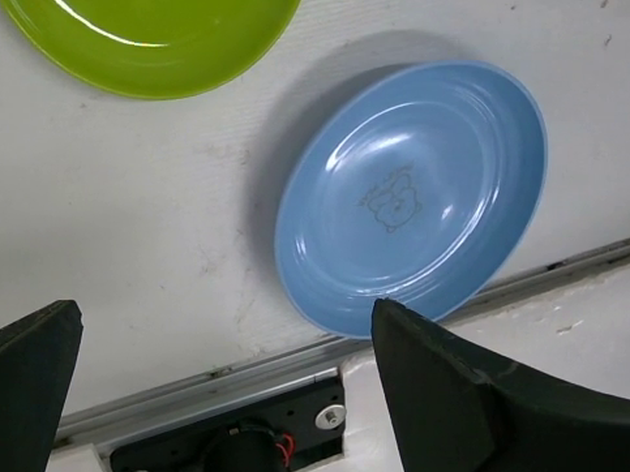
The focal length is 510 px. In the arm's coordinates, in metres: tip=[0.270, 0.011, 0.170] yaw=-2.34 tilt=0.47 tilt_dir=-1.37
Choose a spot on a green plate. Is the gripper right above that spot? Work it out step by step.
Green plate: at (148, 16)
Going straight down, the gripper lands at: (151, 150)
Offset right in the picture ≈ 0.003 m
Offset up in the picture ≈ 0.069 m
Picture right, in the arm's axes = (cos(yaw), sin(yaw)) = (cos(-2.34), sin(-2.34)) = (-0.696, -0.718)
Picture up, in the arm's axes = (-sin(yaw), cos(yaw)) = (0.718, -0.696)
Move = offset right × picture right + offset up × picture up = 0.003 × (-0.696, -0.718) + 0.069 × (0.718, -0.696) = (0.047, -0.050) m
New position = tip + move = (0.270, 0.011) + (0.047, -0.050) = (0.317, -0.039) m
Distance to move = √(0.047² + (-0.050)²) = 0.069 m
Lined up (within 0.02 m)? 0.069 ≥ 0.02, so no
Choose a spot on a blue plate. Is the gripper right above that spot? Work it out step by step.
Blue plate: at (411, 198)
Going straight down, the gripper lands at: (151, 150)
Offset right in the picture ≈ 0.173 m
Offset up in the picture ≈ -0.049 m
Picture right, in the arm's axes = (cos(yaw), sin(yaw)) = (cos(-2.34), sin(-2.34)) = (-0.696, -0.718)
Picture up, in the arm's axes = (-sin(yaw), cos(yaw)) = (0.718, -0.696)
Move = offset right × picture right + offset up × picture up = 0.173 × (-0.696, -0.718) + (-0.049) × (0.718, -0.696) = (-0.156, -0.090) m
New position = tip + move = (0.270, 0.011) + (-0.156, -0.090) = (0.114, -0.079) m
Distance to move = √((-0.156)² + (-0.090)²) = 0.180 m
Lined up (within 0.02 m)? 0.180 ≥ 0.02, so no
